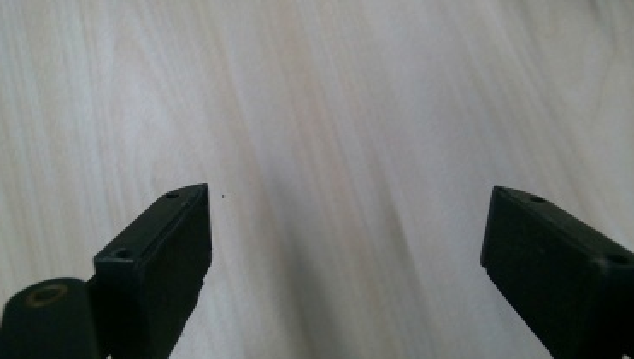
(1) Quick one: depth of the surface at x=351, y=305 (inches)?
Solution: The camera is 5.4 in from the surface at x=351, y=305.
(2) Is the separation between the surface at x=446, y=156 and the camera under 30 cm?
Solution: Yes.
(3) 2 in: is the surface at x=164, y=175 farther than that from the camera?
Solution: Yes.
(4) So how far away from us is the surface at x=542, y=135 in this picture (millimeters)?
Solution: It's 146 mm away.
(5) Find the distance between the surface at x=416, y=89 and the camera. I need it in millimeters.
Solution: Around 146 mm.
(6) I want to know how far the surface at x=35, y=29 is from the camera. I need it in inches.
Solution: Approximately 5.7 in.
